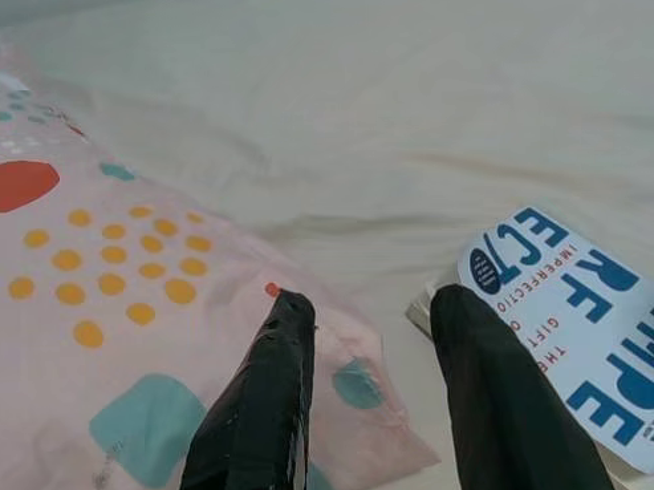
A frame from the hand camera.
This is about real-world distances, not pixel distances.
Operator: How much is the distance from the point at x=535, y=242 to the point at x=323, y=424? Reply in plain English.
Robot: My estimate is 0.234 m.
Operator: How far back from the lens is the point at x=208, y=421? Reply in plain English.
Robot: It's about 0.073 m away.
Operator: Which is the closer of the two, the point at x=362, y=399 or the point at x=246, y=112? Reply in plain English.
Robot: The point at x=362, y=399 is the nearer one.
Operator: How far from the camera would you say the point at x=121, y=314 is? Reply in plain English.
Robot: Around 0.272 m.
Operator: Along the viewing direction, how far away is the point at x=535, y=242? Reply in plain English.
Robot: 0.424 m or so.
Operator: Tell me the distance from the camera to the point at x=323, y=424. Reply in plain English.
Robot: Approximately 0.288 m.
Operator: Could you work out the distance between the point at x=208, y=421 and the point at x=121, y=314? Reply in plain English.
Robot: About 0.218 m.
